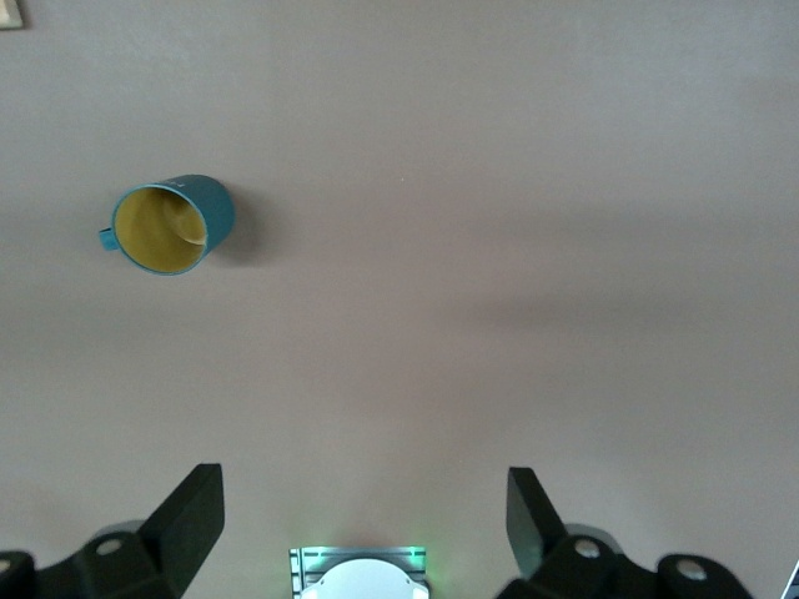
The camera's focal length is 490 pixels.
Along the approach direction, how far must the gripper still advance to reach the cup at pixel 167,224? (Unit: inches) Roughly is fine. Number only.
14
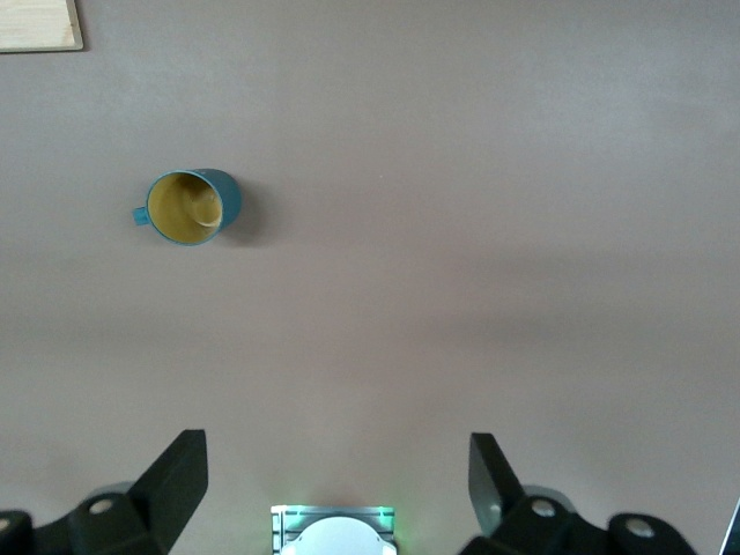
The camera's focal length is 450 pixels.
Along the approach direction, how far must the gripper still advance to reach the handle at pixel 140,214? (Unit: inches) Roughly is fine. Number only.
14
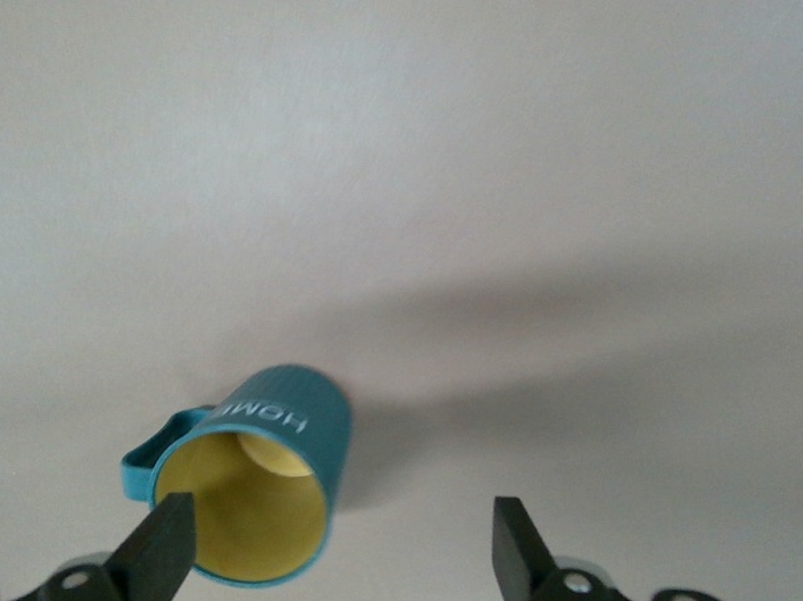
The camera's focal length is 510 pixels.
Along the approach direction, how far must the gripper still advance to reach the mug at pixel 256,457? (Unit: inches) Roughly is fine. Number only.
5
